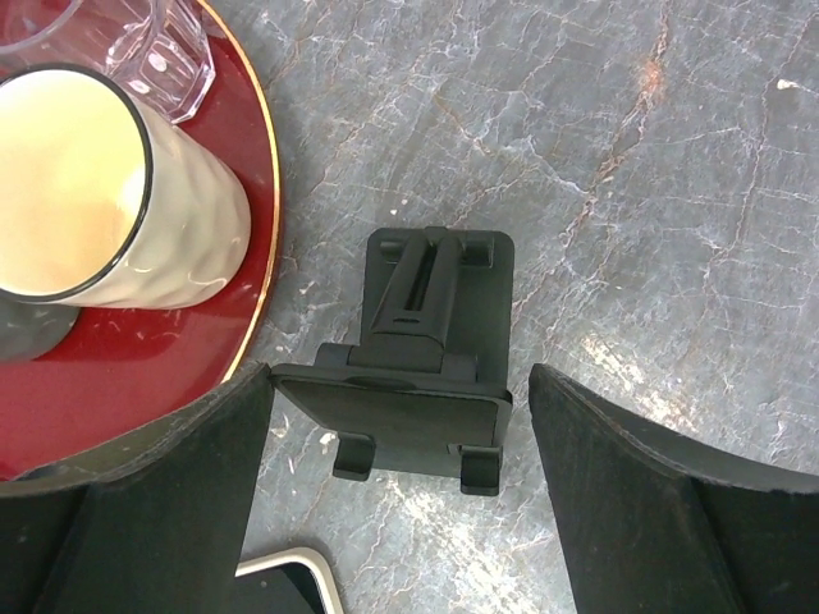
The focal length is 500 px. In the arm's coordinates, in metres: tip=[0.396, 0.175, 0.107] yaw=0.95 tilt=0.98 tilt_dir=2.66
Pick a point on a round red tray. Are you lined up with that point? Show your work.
Round red tray: at (129, 365)
Spot straight below the gripper: (400, 377)
Gap right in the picture ≈ -0.166 m
Gap up in the picture ≈ 0.004 m
Picture right, in the arm's axes = (cos(yaw), sin(yaw)) = (cos(0.95), sin(0.95)) = (0.582, 0.813)
Picture up, in the arm's axes = (-sin(yaw), cos(yaw)) = (-0.813, 0.582)
Move = gap right × picture right + gap up × picture up = -0.166 × (0.582, 0.813) + 0.004 × (-0.813, 0.582) = (-0.100, -0.133) m
Goal = tip + move = (0.396, 0.175) + (-0.100, -0.133) = (0.296, 0.042) m
Length of the move = √((-0.100)² + (-0.133)²) = 0.166 m
Lined up (within 0.02 m)? 0.166 ≥ 0.02, so no
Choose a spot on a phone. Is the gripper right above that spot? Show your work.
Phone: at (288, 582)
Spot straight below the gripper: (400, 377)
Gap right in the picture ≈ -0.073 m
Gap up in the picture ≈ -0.099 m
Picture right, in the arm's axes = (cos(yaw), sin(yaw)) = (cos(0.95), sin(0.95)) = (0.582, 0.813)
Picture up, in the arm's axes = (-sin(yaw), cos(yaw)) = (-0.813, 0.582)
Move = gap right × picture right + gap up × picture up = -0.073 × (0.582, 0.813) + (-0.099) × (-0.813, 0.582) = (0.038, -0.117) m
Goal = tip + move = (0.396, 0.175) + (0.038, -0.117) = (0.434, 0.058) m
Length of the move = √(0.038² + (-0.117)²) = 0.123 m
Lined up (within 0.02 m)? 0.123 ≥ 0.02, so no
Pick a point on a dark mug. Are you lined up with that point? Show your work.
Dark mug: at (32, 329)
Spot straight below the gripper: (400, 377)
Gap right in the picture ≈ -0.198 m
Gap up in the picture ≈ 0.022 m
Picture right, in the arm's axes = (cos(yaw), sin(yaw)) = (cos(0.95), sin(0.95)) = (0.582, 0.813)
Picture up, in the arm's axes = (-sin(yaw), cos(yaw)) = (-0.813, 0.582)
Move = gap right × picture right + gap up × picture up = -0.198 × (0.582, 0.813) + 0.022 × (-0.813, 0.582) = (-0.133, -0.148) m
Goal = tip + move = (0.396, 0.175) + (-0.133, -0.148) = (0.263, 0.027) m
Length of the move = √((-0.133)² + (-0.148)²) = 0.199 m
Lined up (within 0.02 m)? 0.199 ≥ 0.02, so no
